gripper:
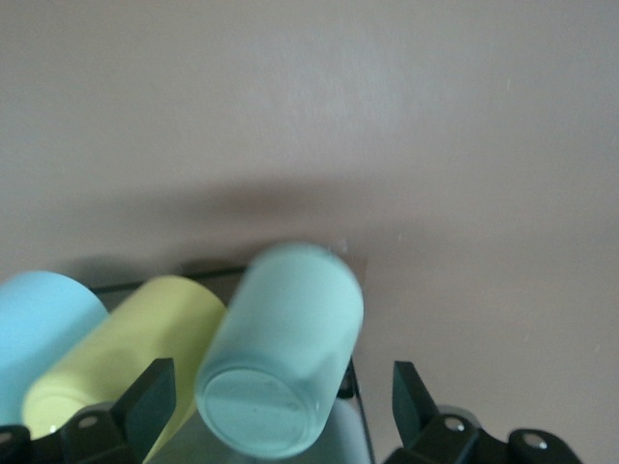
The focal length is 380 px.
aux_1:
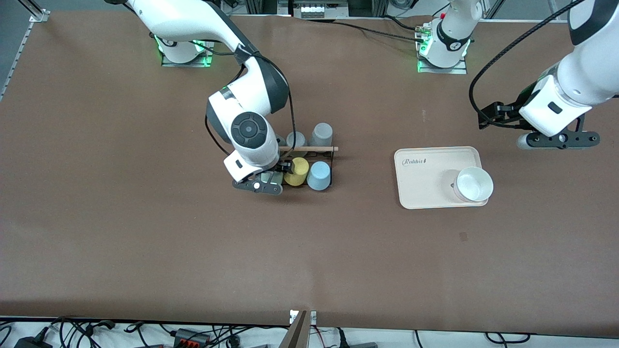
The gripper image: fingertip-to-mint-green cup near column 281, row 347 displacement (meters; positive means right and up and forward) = [0.00, 0.01, 0.00]
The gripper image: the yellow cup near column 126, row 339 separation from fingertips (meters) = 0.08
